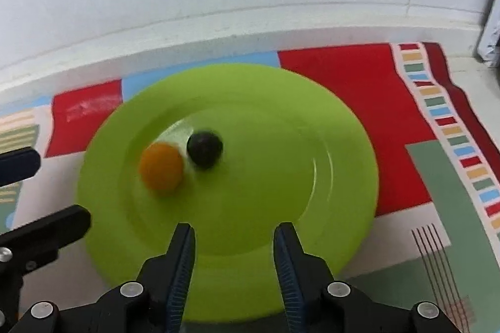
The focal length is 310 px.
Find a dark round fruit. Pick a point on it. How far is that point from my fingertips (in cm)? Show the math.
Where the fingertips would meet: at (236, 233), depth ≈ 12.9 cm
Dark round fruit: at (203, 147), depth ≈ 21.8 cm
Ahead = object depth - fingertip depth = 21.8 - 12.9 = 8.9 cm
Right of the fingertips ≈ -2.3 cm
Down from the fingertips ≈ -3.8 cm
Distance = √(ahead² + right² + down²) = √(8.9² + (-2.3)² + (-3.8)²) = 9.9 cm
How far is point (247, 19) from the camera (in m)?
0.278
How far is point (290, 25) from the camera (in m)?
0.279
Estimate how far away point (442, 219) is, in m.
0.185
